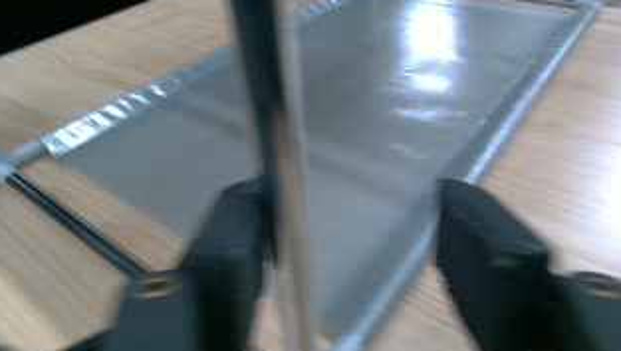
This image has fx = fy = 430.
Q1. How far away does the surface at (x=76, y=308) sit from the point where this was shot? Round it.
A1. Around 20 cm.

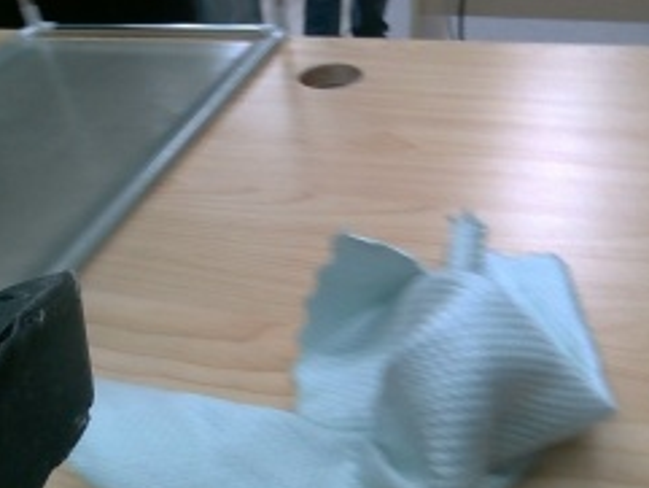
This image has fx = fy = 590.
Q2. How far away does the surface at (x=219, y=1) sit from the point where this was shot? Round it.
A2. Around 188 cm.

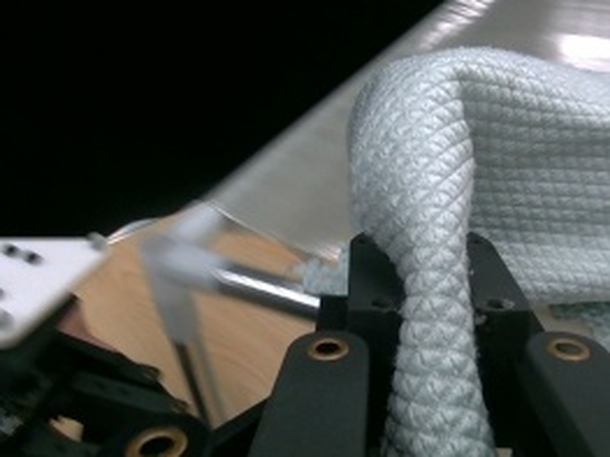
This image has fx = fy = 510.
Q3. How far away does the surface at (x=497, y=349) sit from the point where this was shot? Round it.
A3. Around 7 cm.

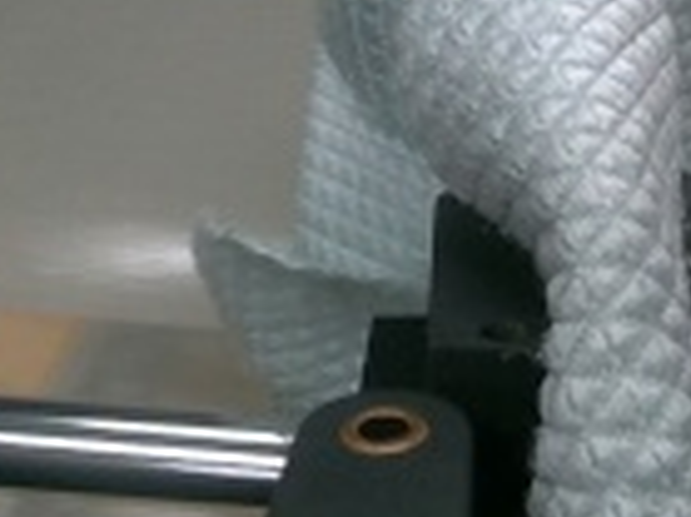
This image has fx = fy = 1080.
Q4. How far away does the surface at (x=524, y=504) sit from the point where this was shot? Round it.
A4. Around 8 cm.

